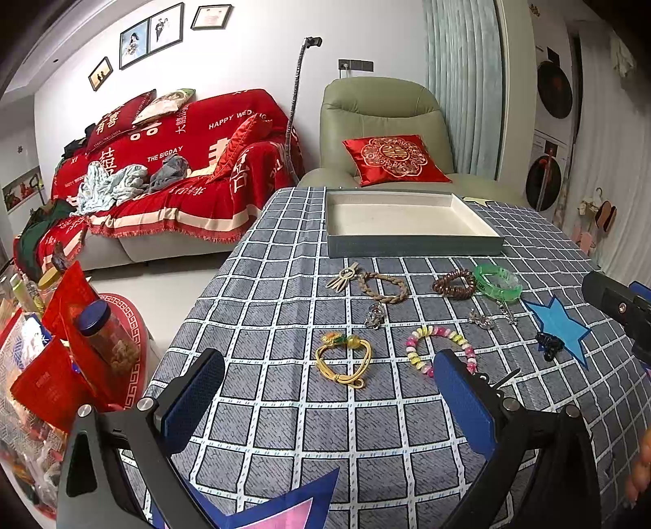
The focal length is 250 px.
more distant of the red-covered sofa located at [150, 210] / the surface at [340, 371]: The red-covered sofa located at [150, 210]
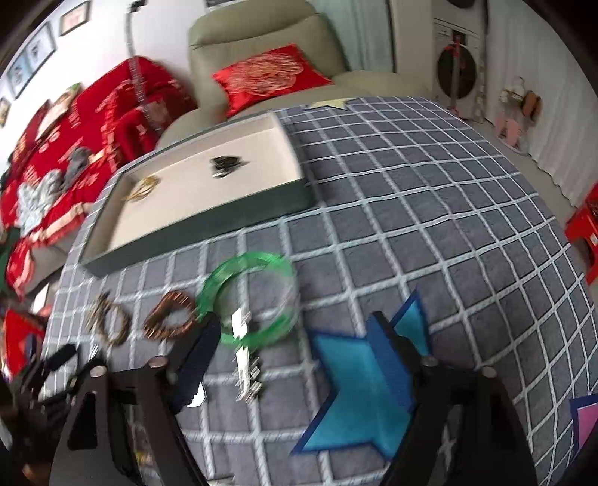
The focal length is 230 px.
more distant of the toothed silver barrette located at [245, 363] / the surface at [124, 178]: The surface at [124, 178]
